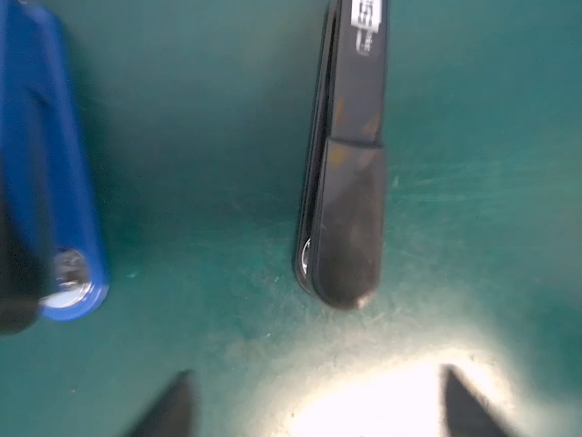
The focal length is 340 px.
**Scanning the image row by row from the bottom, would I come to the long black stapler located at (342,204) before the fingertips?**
No.

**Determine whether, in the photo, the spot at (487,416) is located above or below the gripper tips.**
In the photo, the spot at (487,416) is below the gripper tips.

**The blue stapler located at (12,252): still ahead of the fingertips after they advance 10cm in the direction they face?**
No

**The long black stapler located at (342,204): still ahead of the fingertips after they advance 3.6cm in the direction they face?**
Yes

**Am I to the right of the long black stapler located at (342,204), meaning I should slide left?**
No

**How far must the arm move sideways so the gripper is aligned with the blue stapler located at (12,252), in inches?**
Roughly 4.6in left for the blue stapler located at (12,252).

